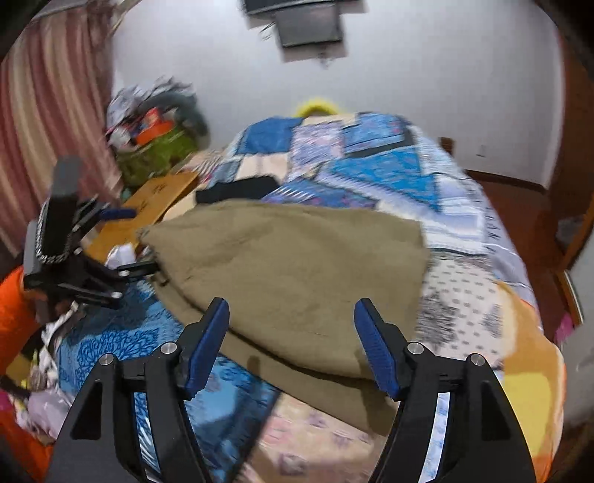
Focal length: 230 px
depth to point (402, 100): 113.5 cm.
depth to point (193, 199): 62.1 cm.
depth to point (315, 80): 118.3 cm.
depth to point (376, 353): 8.4 cm.
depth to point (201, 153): 108.9 cm.
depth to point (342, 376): 13.9 cm.
